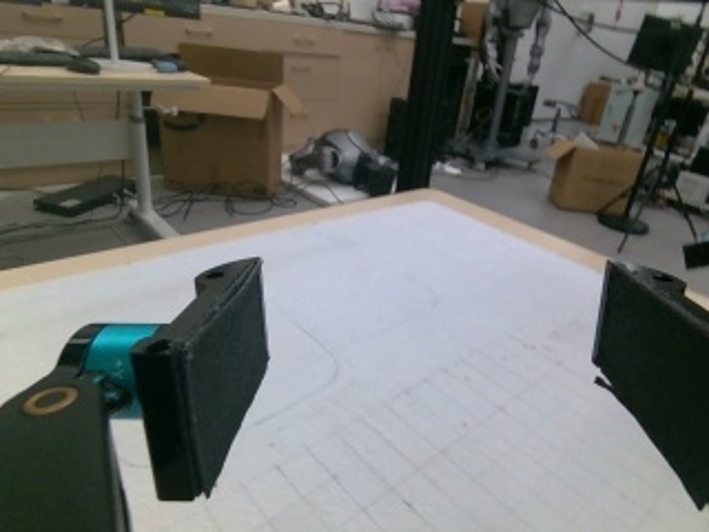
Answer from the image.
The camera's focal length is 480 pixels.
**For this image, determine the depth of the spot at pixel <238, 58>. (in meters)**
approx. 2.31 m

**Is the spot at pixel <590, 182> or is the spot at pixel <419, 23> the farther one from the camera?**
the spot at pixel <590, 182>

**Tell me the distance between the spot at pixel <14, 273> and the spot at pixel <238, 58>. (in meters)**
approx. 2.14 m

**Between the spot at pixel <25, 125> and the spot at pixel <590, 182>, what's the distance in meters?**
approx. 2.63 m

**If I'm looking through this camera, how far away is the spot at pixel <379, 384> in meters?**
approx. 0.32 m

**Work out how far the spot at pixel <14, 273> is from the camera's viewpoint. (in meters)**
approx. 0.44 m

